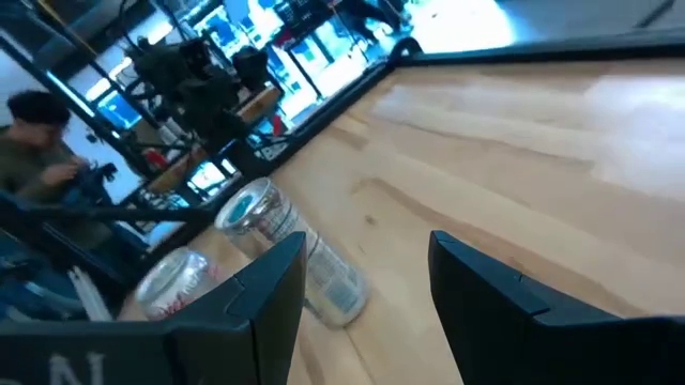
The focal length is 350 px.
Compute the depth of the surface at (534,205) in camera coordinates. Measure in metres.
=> 0.275 m
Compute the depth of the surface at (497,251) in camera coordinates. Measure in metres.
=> 0.264 m
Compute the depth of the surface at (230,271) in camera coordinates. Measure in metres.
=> 0.507 m
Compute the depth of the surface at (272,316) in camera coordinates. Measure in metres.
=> 0.070 m
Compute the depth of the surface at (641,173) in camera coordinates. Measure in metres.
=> 0.241 m
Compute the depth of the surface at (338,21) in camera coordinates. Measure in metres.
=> 3.771 m
